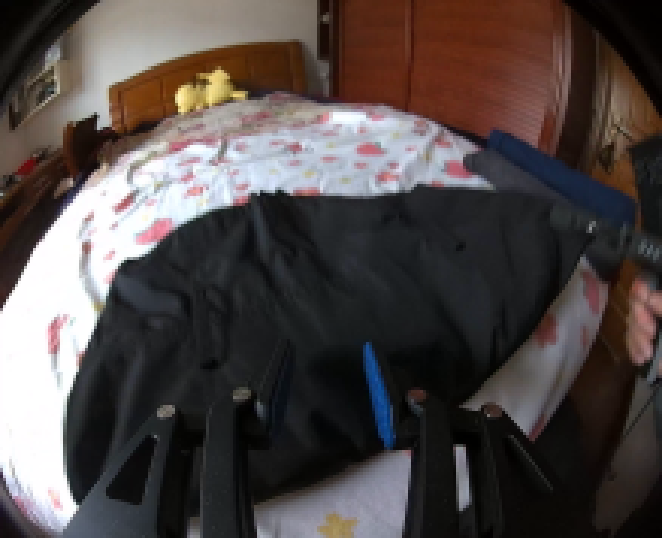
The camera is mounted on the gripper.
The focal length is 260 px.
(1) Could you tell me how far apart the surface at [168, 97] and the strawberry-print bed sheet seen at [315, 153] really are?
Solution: about 1527 mm
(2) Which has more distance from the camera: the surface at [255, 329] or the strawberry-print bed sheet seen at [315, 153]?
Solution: the strawberry-print bed sheet seen at [315, 153]
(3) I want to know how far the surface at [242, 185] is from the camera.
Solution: about 415 mm
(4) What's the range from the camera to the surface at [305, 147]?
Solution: about 549 mm
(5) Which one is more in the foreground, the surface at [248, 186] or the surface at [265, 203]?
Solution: the surface at [265, 203]
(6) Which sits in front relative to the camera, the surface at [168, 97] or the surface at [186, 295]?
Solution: the surface at [186, 295]
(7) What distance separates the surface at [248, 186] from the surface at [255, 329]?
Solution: about 325 mm
